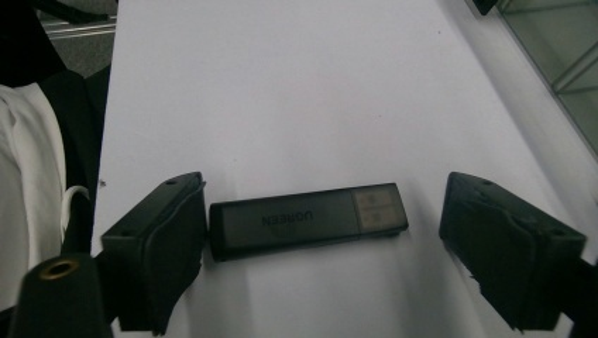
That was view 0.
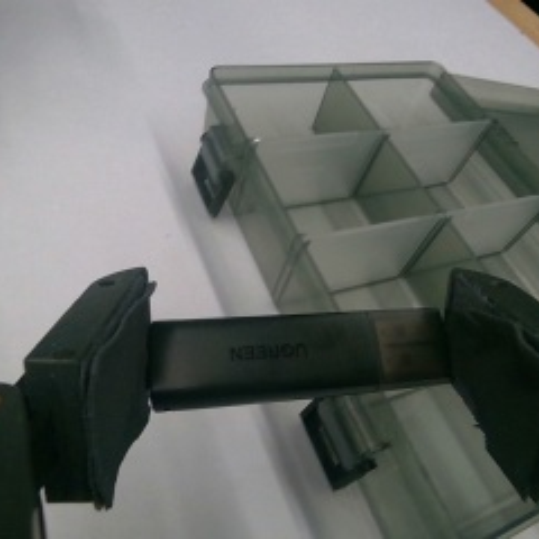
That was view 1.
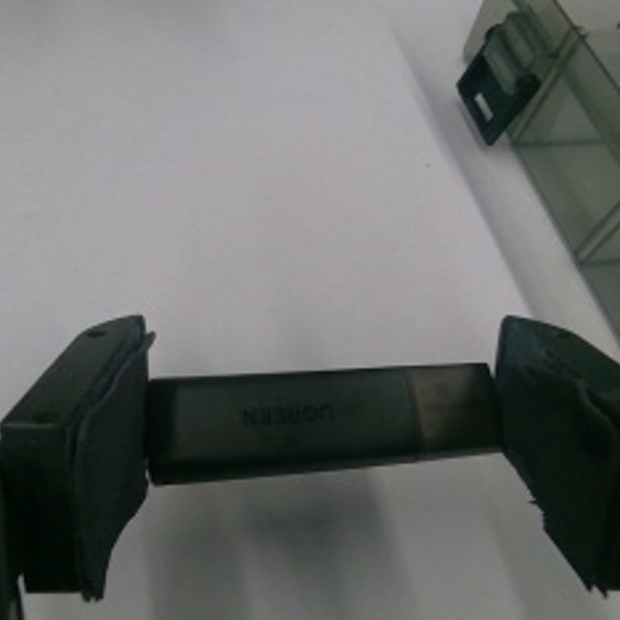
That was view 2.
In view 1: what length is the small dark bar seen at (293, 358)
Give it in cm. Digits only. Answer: 5.2
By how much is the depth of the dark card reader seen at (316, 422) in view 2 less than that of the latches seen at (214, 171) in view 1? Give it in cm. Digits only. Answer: 11.6
